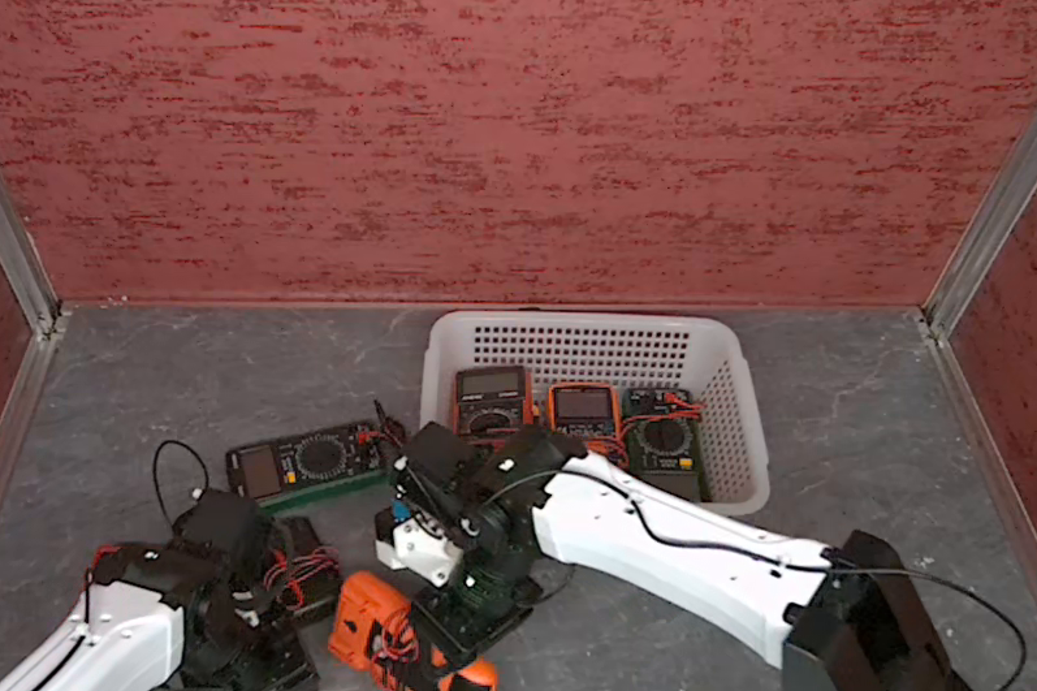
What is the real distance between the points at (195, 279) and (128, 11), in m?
0.373
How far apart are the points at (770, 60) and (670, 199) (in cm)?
20.2
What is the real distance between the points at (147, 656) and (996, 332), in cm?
106.9
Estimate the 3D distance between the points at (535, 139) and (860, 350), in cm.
50.2
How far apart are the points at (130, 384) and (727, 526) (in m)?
0.822
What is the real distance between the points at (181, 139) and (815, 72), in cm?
70.2
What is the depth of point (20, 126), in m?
1.059
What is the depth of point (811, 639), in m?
0.493
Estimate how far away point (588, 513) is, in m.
0.595
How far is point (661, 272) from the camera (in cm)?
122.6
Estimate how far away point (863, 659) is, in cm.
50.1
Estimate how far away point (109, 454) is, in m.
1.084
